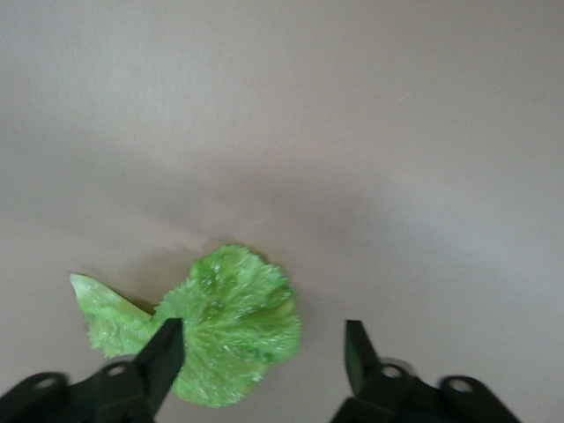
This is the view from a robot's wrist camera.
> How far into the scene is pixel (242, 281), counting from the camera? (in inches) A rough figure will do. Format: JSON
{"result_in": 10}
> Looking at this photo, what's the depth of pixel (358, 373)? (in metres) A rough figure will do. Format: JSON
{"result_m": 0.12}
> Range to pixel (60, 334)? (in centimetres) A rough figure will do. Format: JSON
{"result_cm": 25}
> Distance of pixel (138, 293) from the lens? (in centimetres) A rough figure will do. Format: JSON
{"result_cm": 25}
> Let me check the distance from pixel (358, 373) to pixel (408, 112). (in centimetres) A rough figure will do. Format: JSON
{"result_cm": 19}
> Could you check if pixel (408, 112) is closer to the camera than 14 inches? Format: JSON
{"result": true}
